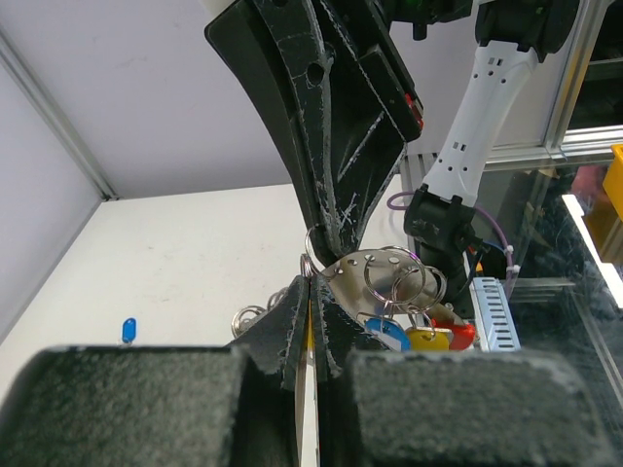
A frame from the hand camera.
From where the picture was taken, the spot at pixel (x=17, y=249) is about seven hundred twenty-seven millimetres away.
The camera is separated from the spot at pixel (x=215, y=219) by seven hundred eighty-three millimetres.
The spot at pixel (x=17, y=249) and the spot at pixel (x=440, y=252) are seven hundred seventy-two millimetres apart.
The distance between the camera and the spot at pixel (x=217, y=398) comes out to thirty-two millimetres.
The front-to-back separation from the spot at pixel (x=502, y=69) back to the spot at pixel (x=394, y=217) is two hundred fifty-two millimetres.
Relative to the camera, the spot at pixel (x=440, y=252) sits at a depth of five hundred fifteen millimetres.
From the look of it, the spot at pixel (x=463, y=176) is four hundred seventy-six millimetres from the camera.
